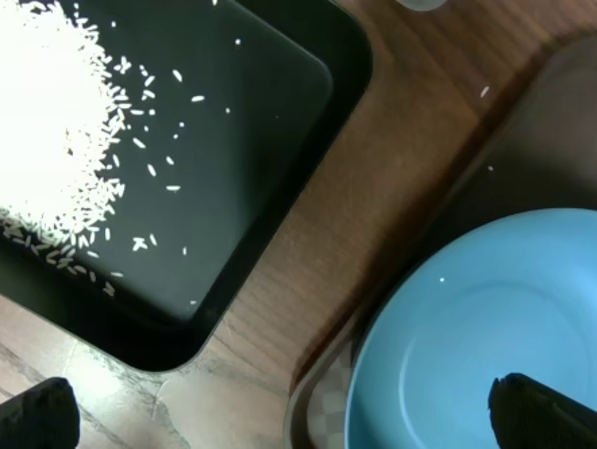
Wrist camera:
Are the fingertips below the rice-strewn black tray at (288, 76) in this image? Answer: yes
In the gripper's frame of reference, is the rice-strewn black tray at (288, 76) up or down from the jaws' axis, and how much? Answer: 5.0 cm up
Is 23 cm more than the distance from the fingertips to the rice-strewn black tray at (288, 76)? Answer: yes
